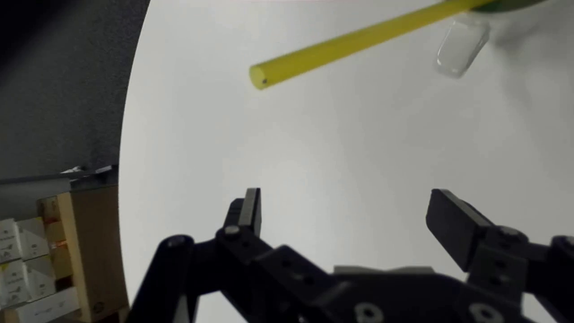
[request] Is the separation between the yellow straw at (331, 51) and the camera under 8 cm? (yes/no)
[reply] no
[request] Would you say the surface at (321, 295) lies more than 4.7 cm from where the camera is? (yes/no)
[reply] yes
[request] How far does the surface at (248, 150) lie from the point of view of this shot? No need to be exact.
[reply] around 39 cm
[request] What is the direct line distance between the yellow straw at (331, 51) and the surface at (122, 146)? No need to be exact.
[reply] around 55 cm
